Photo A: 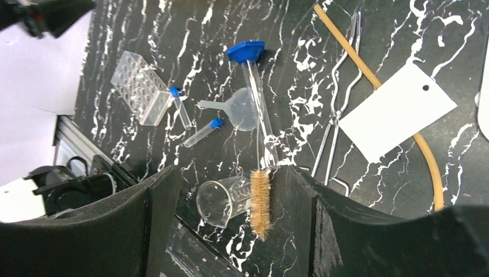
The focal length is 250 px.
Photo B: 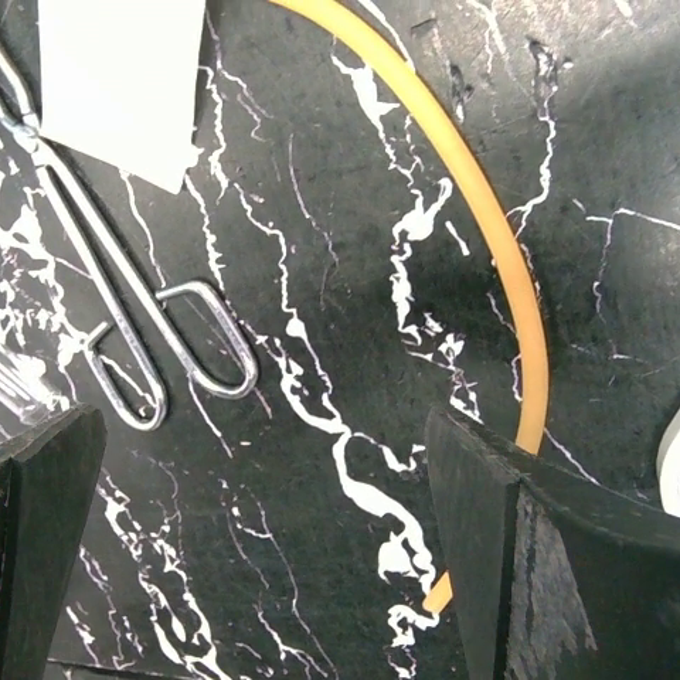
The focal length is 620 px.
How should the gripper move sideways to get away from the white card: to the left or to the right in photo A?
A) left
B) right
A
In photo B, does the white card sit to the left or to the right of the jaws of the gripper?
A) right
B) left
B
